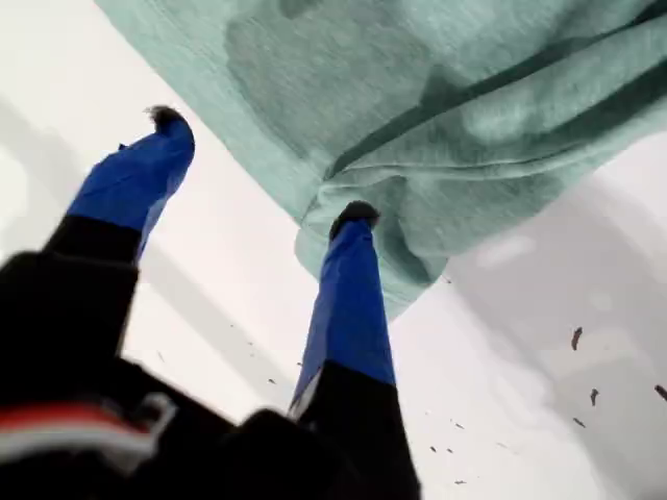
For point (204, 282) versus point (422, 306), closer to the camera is point (422, 306).
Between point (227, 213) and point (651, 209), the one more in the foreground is point (651, 209).
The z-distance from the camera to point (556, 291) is 17.8 centimetres.
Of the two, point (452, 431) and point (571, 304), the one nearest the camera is point (571, 304).
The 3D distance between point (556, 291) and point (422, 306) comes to 5.1 centimetres.
